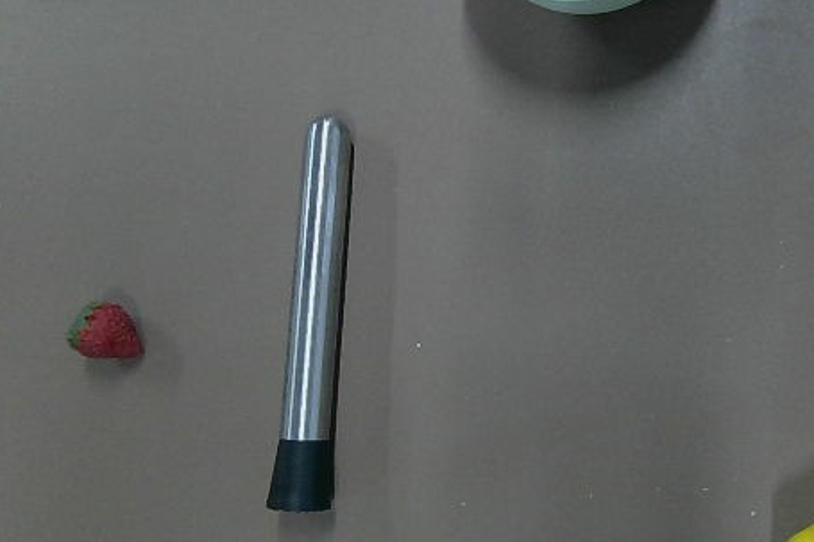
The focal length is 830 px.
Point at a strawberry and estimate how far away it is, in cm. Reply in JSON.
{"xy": [102, 333], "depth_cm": 44.5}
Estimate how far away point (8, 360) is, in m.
0.48
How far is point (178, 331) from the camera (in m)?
0.46
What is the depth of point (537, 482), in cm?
41.3
